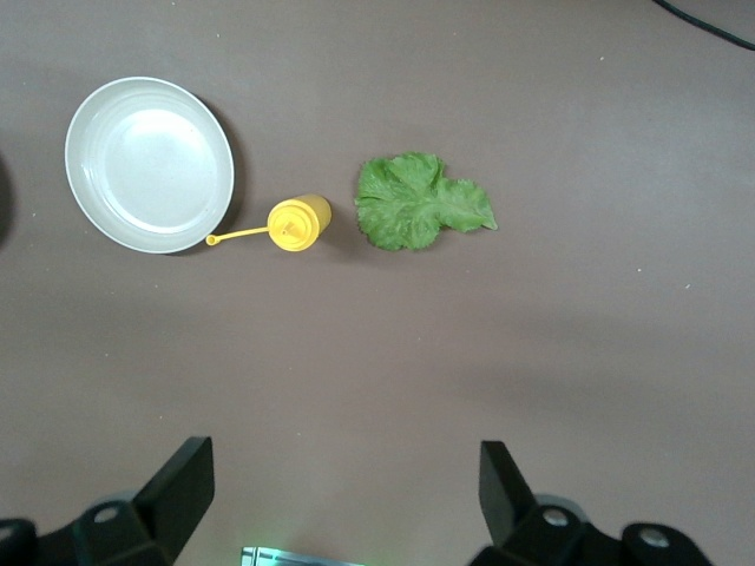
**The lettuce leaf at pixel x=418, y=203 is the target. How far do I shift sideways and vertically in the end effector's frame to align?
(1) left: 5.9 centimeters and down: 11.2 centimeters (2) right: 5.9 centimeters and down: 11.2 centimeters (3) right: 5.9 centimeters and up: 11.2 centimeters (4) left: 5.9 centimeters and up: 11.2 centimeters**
(3) right: 5.9 centimeters and up: 11.2 centimeters

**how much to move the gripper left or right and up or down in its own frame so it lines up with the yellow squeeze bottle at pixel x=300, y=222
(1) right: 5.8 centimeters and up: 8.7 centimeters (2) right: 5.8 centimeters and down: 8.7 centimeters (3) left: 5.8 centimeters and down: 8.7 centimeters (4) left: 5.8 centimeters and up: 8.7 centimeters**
(4) left: 5.8 centimeters and up: 8.7 centimeters

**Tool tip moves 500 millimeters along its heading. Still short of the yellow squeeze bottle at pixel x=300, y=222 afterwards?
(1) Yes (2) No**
(2) No

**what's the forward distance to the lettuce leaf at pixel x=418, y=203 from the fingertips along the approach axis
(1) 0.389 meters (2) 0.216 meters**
(1) 0.389 meters

